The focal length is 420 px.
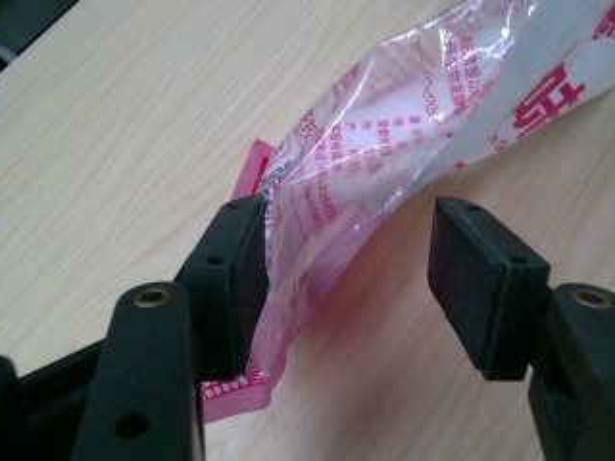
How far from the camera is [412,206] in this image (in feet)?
0.646

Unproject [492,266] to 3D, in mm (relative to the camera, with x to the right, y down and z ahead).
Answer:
(34, 7, 76)

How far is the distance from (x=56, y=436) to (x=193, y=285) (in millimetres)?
31

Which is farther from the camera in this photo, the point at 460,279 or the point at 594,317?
the point at 460,279

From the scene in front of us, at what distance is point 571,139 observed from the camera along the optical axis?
0.185 m

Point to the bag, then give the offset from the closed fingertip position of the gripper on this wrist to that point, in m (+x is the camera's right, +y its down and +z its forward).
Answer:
(416, 123), offset (0.018, -0.034, 0.011)

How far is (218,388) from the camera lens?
13.1cm

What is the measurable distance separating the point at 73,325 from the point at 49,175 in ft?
0.451

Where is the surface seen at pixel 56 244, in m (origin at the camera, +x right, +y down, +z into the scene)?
(-0.162, 0.009, 0.273)

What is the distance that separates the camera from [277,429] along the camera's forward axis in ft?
0.558

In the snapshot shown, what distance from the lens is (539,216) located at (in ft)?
0.570

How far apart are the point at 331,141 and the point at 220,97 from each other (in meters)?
0.187

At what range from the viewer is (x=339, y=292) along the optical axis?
7.45 inches

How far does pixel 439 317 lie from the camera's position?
16.8cm

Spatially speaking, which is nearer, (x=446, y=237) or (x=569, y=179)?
(x=446, y=237)

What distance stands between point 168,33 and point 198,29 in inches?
1.31

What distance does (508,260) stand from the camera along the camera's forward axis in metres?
0.075

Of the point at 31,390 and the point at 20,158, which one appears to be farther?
the point at 20,158
